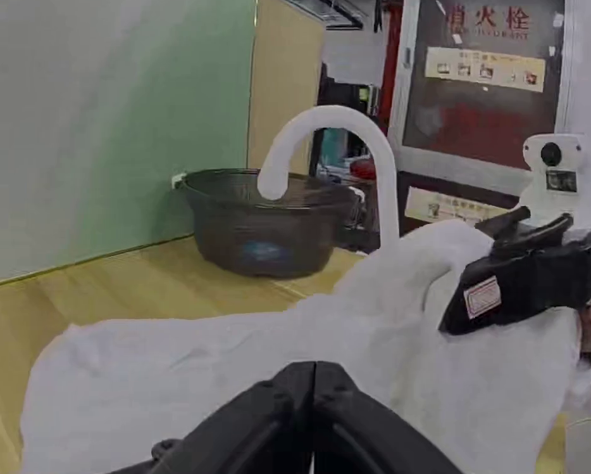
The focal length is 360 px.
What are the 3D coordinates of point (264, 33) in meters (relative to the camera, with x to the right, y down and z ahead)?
(-0.092, -0.569, 0.900)

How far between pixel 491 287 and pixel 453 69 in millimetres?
1267

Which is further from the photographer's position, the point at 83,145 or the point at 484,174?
the point at 484,174

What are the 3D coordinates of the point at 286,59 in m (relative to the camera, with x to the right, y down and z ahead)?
(-0.033, -0.547, 1.020)

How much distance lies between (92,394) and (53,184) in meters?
0.399

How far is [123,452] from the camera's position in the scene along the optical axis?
0.262 metres

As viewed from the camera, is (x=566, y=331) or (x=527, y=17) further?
(x=527, y=17)

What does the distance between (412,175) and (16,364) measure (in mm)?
1335

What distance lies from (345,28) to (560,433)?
7.830 metres

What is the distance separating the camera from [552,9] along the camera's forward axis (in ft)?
2.862

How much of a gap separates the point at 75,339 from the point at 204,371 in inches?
6.76

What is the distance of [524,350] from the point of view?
0.538ft

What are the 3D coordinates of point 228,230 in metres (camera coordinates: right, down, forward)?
(-0.118, -0.011, 0.623)

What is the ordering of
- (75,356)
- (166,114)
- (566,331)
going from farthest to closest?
(166,114), (75,356), (566,331)

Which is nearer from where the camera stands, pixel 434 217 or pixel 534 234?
pixel 534 234

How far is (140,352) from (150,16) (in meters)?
0.623

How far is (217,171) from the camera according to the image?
2.720ft

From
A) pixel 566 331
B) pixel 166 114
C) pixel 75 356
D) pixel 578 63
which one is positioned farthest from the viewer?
pixel 578 63

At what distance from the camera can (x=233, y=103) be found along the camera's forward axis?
33.58 inches

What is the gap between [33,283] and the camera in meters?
0.515

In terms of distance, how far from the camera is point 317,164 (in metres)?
1.677

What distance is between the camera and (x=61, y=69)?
49.2 cm

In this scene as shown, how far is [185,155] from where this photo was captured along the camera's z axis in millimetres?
774
